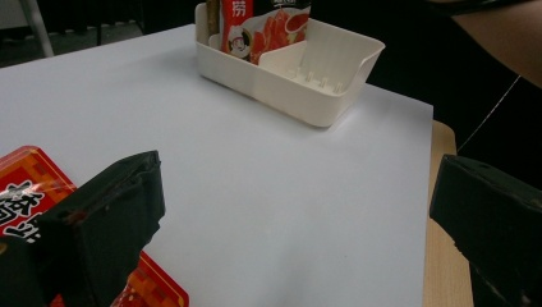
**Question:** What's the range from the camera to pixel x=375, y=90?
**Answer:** It's about 486 mm away.

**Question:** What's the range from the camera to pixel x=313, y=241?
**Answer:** It's about 218 mm away.

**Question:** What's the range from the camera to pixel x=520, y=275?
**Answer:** It's about 61 mm away.

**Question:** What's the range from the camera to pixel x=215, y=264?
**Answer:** It's about 189 mm away.

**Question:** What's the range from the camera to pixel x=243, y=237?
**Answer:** It's about 210 mm away.

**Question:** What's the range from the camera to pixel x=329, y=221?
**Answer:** It's about 236 mm away.

